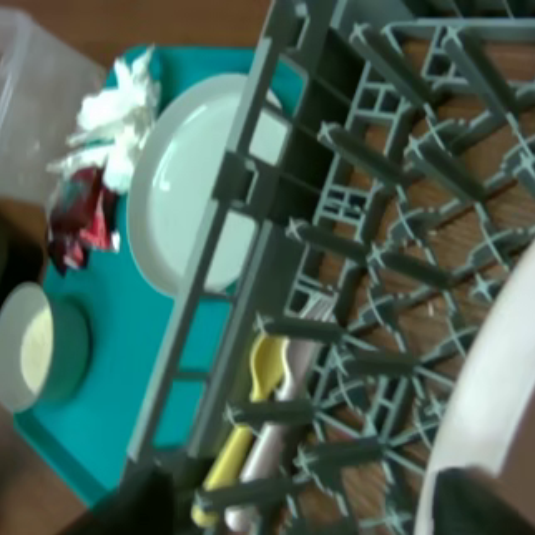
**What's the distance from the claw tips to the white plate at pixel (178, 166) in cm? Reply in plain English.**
It measures 43 cm.

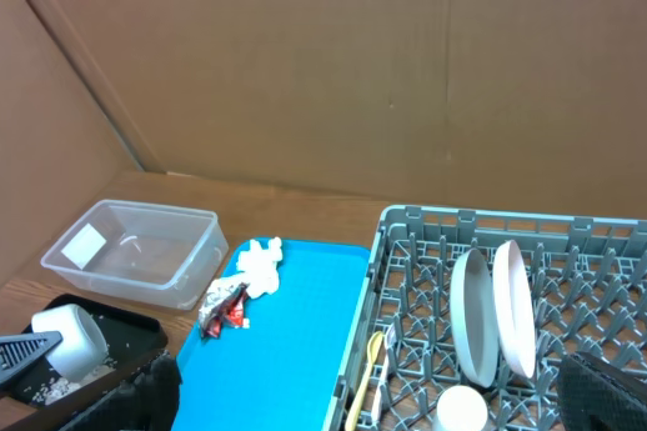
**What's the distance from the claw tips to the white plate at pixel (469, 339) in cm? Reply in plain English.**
It measures 44 cm.

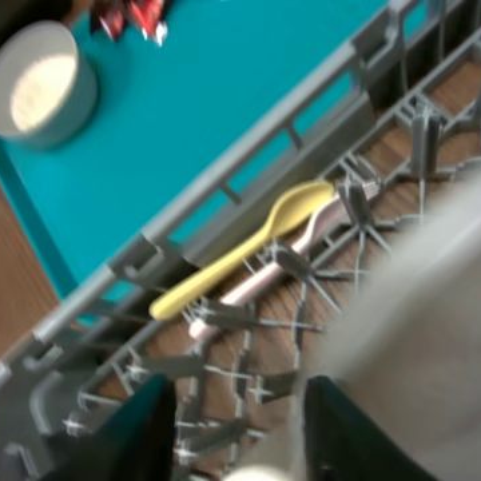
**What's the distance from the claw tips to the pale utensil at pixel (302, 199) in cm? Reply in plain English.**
It measures 22 cm.

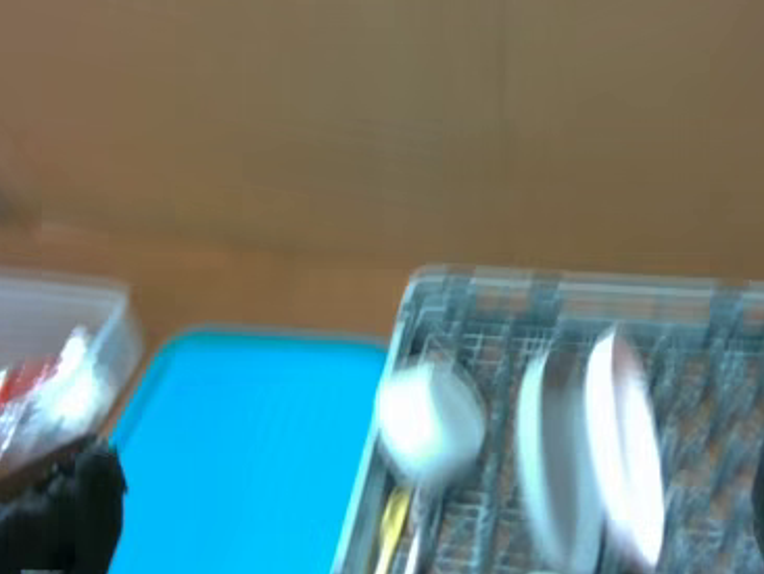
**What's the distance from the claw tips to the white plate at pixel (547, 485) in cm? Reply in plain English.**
It measures 44 cm.

